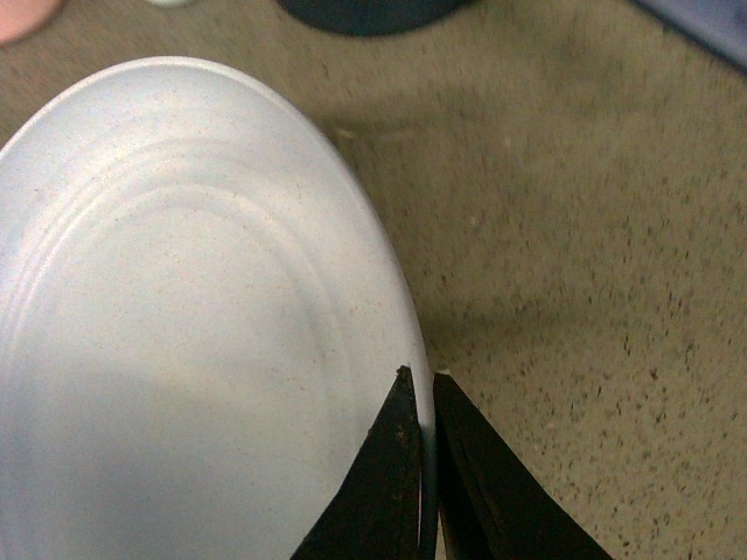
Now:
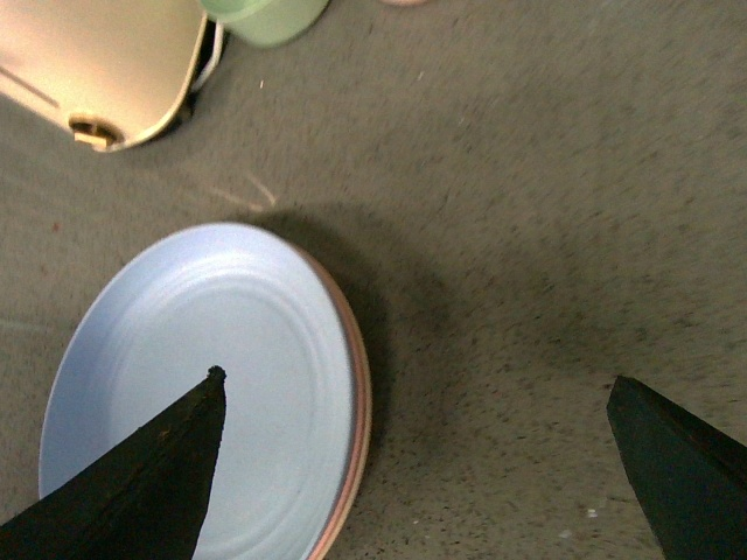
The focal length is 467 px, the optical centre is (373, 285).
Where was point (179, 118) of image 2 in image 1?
out of view
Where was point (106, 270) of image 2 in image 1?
out of view
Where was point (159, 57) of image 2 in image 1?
out of view
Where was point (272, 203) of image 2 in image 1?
out of view
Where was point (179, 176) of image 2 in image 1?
out of view
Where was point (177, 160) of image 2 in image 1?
out of view
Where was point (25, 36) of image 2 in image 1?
out of view
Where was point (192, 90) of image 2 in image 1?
out of view
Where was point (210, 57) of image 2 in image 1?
out of view
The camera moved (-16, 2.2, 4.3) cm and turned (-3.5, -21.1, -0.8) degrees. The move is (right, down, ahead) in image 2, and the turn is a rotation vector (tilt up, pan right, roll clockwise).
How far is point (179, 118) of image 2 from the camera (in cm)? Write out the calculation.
Same point in image 1: out of view, so can't triangulate
Depth by eye ≈ 40.6 cm
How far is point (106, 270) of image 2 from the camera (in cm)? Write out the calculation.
Same point in image 1: out of view, so can't triangulate
Depth by eye ≈ 39.4 cm
